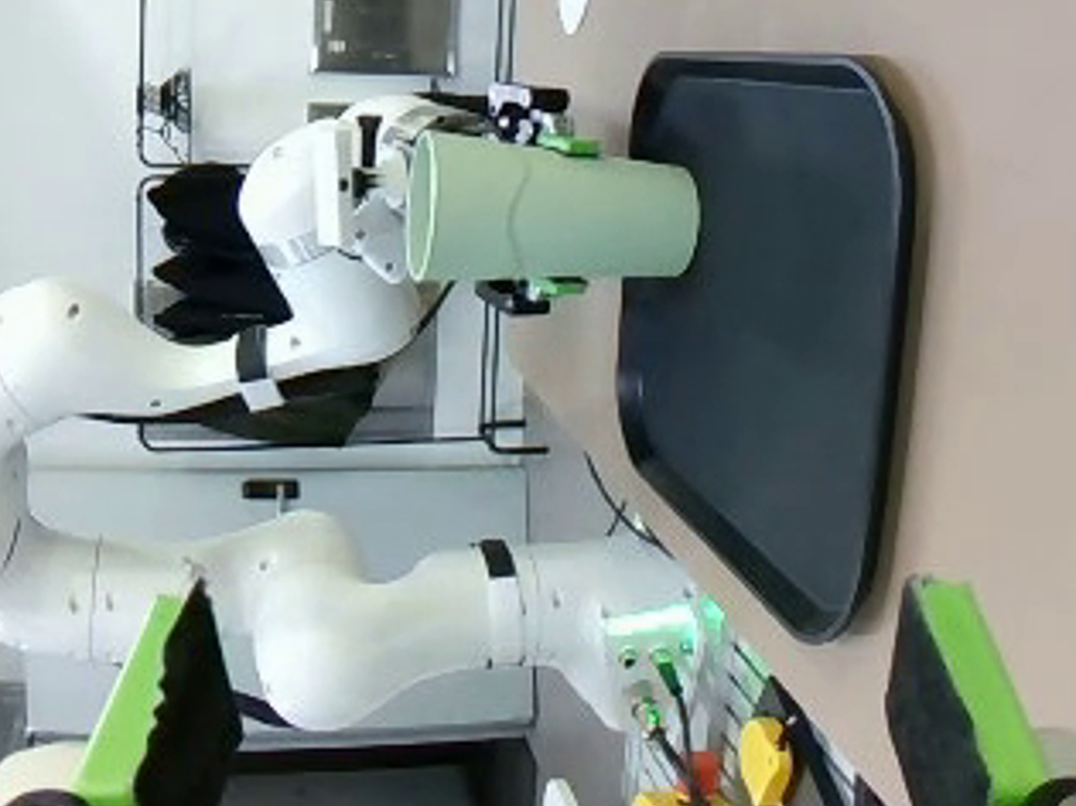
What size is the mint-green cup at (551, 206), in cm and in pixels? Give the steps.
Real size ≈ 16.5 cm
Endpoints: (408, 206), (695, 206)
Size in pixels = 695 - 408 = 287 px
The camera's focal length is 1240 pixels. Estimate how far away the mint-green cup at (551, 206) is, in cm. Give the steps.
Depth = focal length * real size / size in pixels = 1240 * 16.5 / 287 = 71.3 cm
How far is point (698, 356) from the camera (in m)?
0.714
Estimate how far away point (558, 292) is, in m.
0.795
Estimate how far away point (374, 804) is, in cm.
550.8
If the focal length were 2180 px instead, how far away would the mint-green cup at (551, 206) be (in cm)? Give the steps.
Depth = focal length * real size / size in pixels = 2180 * 16.5 / 287 = 125.3 cm
